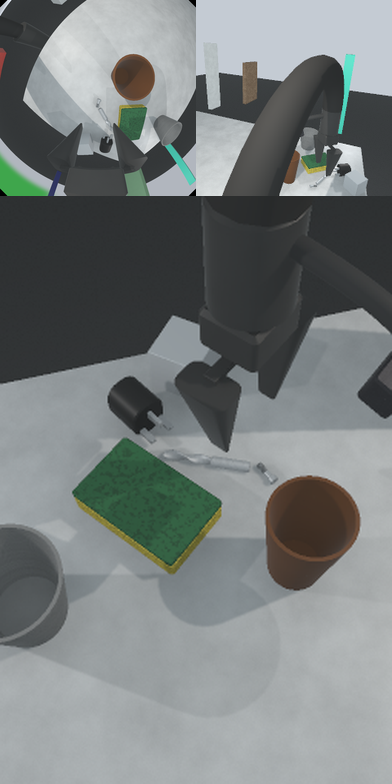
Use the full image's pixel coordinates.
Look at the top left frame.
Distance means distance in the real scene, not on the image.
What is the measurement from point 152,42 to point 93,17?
187mm

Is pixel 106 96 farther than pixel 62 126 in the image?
No

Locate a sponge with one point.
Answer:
(132, 120)

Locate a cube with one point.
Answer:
(86, 144)

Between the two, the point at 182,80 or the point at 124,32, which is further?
the point at 182,80

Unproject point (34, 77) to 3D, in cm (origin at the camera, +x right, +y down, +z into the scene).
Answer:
(-20.5, -6.6, 20.9)

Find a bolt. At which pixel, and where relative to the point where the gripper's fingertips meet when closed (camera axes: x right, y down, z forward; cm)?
(98, 102), offset (0.1, -4.7, 4.9)

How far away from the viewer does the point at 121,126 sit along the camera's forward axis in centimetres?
21.1

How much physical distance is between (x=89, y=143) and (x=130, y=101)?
16.7cm

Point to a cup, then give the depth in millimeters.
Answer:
(133,77), 173 millimeters

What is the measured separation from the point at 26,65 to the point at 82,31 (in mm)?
1118

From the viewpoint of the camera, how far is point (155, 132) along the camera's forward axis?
25.4 centimetres

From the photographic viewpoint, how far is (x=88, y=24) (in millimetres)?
165

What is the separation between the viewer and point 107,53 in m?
0.19

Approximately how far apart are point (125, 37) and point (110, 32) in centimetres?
4.2

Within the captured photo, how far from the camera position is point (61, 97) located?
0.22m

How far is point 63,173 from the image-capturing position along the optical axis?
147.0 centimetres

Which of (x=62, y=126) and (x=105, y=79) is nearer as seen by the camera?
(x=105, y=79)

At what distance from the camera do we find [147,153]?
113.0cm

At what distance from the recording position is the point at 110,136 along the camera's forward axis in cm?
24.1

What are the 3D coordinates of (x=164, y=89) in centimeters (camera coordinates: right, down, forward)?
(21.3, -2.8, 20.8)

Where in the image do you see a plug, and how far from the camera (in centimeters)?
(106, 144), 22.0 centimeters
